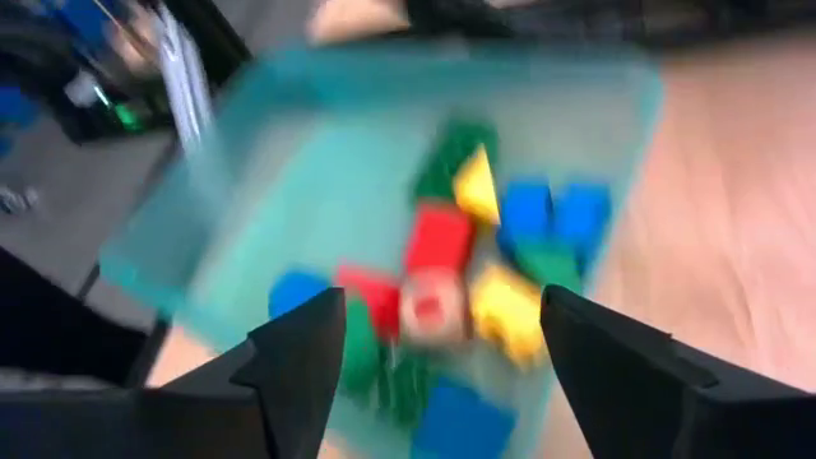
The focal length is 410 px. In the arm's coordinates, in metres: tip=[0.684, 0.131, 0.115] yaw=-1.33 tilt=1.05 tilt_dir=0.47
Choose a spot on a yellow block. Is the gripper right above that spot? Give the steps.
Yellow block: pixel (474, 189)
Going straight down, the gripper lands at: (514, 400)
Gap right in the picture ≈ 0.002 m
Gap up in the picture ≈ 0.089 m
Picture right, in the arm's axes = (cos(yaw), sin(yaw)) = (cos(-1.33), sin(-1.33)) = (0.238, -0.971)
Picture up, in the arm's axes = (-sin(yaw), cos(yaw)) = (0.971, 0.238)
Move = gap right * picture right + gap up * picture up = 0.002 * (0.238, -0.971) + 0.089 * (0.971, 0.238) = (0.087, 0.019) m
Goal = tip + move = (0.684, 0.131) + (0.087, 0.019) = (0.771, 0.150) m
Distance to move = sqrt(0.087^2 + 0.019^2) = 0.089 m
Lined up (within 0.02 m)? 0.089 >= 0.02, so no
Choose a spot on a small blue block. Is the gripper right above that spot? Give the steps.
Small blue block: pixel (298, 286)
Going straight down, the gripper lands at: (514, 400)
Gap right in the picture ≈ -0.108 m
Gap up in the picture ≈ 0.067 m
Picture right, in the arm's axes = (cos(yaw), sin(yaw)) = (cos(-1.33), sin(-1.33)) = (0.238, -0.971)
Picture up, in the arm's axes = (-sin(yaw), cos(yaw)) = (0.971, 0.238)
Move = gap right * picture right + gap up * picture up = -0.108 * (0.238, -0.971) + 0.067 * (0.971, 0.238) = (0.039, 0.121) m
Goal = tip + move = (0.684, 0.131) + (0.039, 0.121) = (0.723, 0.252) m
Distance to move = sqrt(0.039^2 + 0.121^2) = 0.127 m
Lined up (within 0.02 m)? 0.127 >= 0.02, so no
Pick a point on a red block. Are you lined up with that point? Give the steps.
Red block: pixel (440, 242)
Going straight down, the gripper lands at: (514, 400)
Gap right in the picture ≈ -0.020 m
Gap up in the picture ≈ 0.070 m
Picture right, in the arm's axes = (cos(yaw), sin(yaw)) = (cos(-1.33), sin(-1.33)) = (0.238, -0.971)
Picture up, in the arm's axes = (-sin(yaw), cos(yaw)) = (0.971, 0.238)
Move = gap right * picture right + gap up * picture up = -0.020 * (0.238, -0.971) + 0.070 * (0.971, 0.238) = (0.063, 0.036) m
Goal = tip + move = (0.684, 0.131) + (0.063, 0.036) = (0.747, 0.167) m
Distance to move = sqrt(0.063^2 + 0.036^2) = 0.073 m
Lined up (within 0.02 m)? 0.073 >= 0.02, so no
